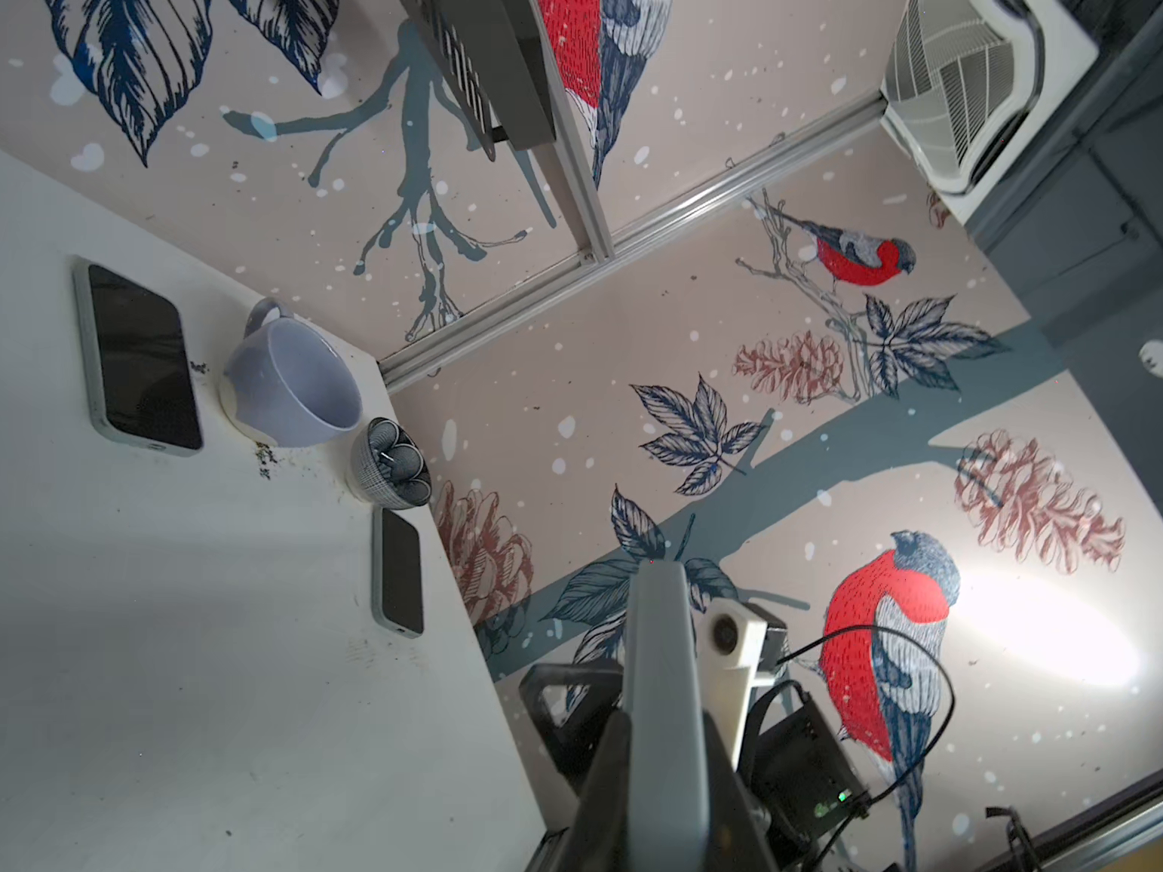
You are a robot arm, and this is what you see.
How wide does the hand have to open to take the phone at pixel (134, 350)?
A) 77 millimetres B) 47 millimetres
A) 77 millimetres

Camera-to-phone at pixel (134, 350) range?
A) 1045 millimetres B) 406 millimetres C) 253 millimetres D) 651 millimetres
B) 406 millimetres

